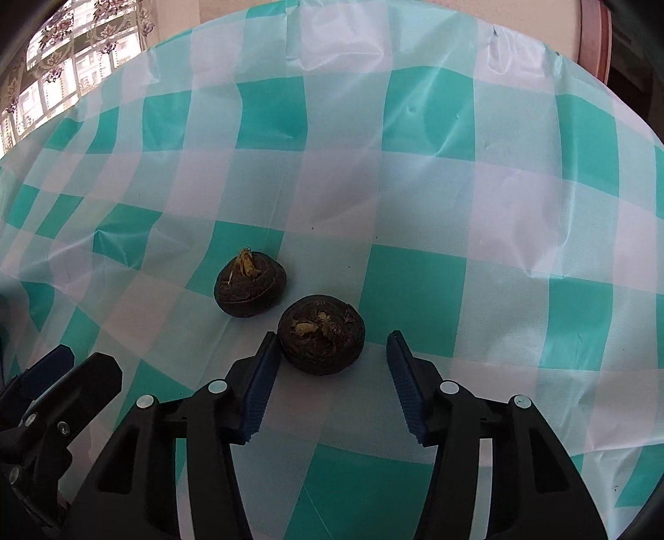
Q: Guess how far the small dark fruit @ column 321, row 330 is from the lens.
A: approximately 107 mm
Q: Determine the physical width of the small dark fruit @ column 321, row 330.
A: approximately 40 mm
